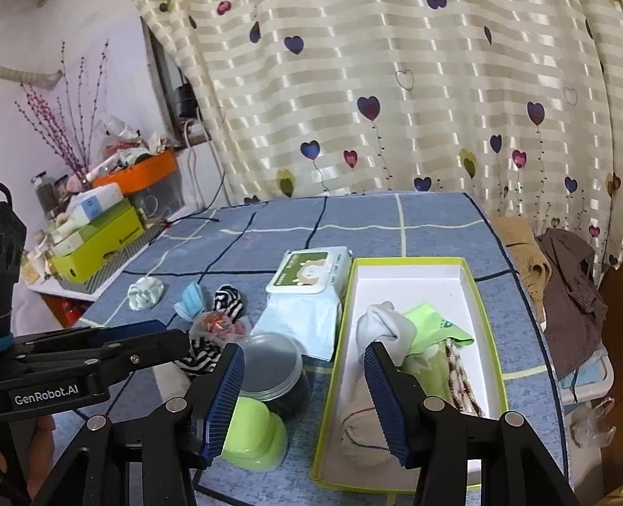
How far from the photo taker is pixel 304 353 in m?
0.264

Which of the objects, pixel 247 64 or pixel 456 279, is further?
pixel 247 64

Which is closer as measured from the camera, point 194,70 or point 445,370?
point 445,370

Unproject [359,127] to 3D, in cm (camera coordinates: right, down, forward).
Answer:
(12.4, -32.2, 67.0)

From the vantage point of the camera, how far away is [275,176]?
736 mm

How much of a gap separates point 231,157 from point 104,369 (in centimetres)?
68.8

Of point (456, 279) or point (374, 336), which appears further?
point (456, 279)

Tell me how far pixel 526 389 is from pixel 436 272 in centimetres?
20.1

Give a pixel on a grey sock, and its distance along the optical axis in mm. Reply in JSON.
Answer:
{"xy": [383, 327], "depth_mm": 237}

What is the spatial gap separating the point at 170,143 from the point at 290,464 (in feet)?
3.028

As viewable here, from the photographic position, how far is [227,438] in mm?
169

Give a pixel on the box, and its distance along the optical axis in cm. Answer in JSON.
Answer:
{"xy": [480, 314], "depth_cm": 26.8}

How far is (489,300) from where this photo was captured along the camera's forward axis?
1.012 feet

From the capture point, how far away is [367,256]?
1.452ft

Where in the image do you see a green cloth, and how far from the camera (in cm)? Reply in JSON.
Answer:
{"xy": [434, 327], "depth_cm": 27.5}

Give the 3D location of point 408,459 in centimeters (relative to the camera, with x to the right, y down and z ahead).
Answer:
(2.7, 5.5, 5.9)

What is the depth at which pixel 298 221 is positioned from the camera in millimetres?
599

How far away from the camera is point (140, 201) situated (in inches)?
30.34

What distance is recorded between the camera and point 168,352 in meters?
0.143

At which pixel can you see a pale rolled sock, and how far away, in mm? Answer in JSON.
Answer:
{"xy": [360, 428], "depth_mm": 179}

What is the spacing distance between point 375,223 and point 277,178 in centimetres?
32.4
